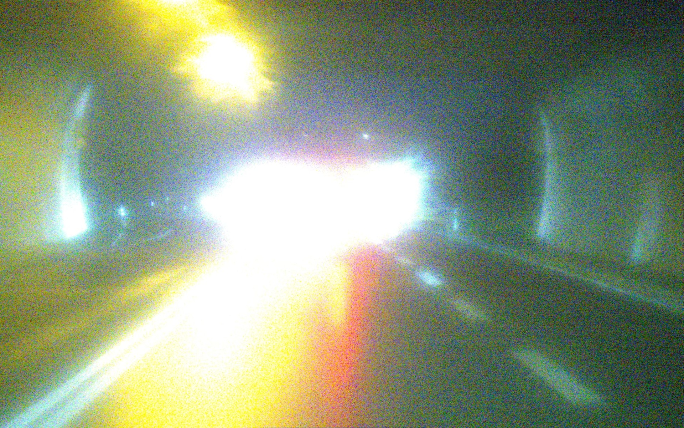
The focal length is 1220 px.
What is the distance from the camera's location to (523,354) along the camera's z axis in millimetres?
11842

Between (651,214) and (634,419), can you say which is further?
(651,214)

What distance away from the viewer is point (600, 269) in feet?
76.7

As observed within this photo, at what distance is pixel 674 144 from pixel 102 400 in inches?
669

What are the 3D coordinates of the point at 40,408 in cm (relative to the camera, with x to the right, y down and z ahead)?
(-206, 135, 838)

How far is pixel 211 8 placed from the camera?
22.5m

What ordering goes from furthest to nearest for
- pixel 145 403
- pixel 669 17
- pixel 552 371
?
1. pixel 669 17
2. pixel 552 371
3. pixel 145 403

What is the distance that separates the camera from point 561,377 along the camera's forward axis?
33.8 feet

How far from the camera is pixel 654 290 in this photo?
19.6 metres

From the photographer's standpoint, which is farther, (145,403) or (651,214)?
(651,214)

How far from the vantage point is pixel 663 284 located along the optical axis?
751 inches

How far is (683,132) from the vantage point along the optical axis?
22.8 m

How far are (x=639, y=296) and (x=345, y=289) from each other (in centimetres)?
1099

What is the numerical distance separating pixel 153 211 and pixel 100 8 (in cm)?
3198

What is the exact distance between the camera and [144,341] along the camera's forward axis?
1264 centimetres

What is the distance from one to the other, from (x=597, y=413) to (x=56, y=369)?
4014mm

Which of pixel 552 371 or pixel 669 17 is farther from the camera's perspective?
pixel 669 17

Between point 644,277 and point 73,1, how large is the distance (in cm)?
1131

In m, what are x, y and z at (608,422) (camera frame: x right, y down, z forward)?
(1.83, 1.44, 8.30)

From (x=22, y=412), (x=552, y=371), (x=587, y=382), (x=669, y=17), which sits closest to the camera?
(x=22, y=412)

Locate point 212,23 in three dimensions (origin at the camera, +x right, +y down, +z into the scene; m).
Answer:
(-2.50, -3.62, 23.88)

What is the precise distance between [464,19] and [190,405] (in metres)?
15.3

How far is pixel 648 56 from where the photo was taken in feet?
76.8
